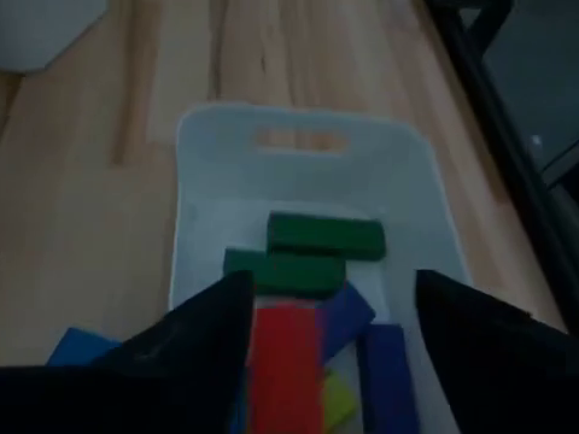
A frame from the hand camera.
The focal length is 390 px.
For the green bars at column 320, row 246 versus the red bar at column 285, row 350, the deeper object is the green bars.
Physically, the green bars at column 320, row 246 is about 7.6 cm in length.
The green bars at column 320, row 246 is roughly 2.6 cm across.
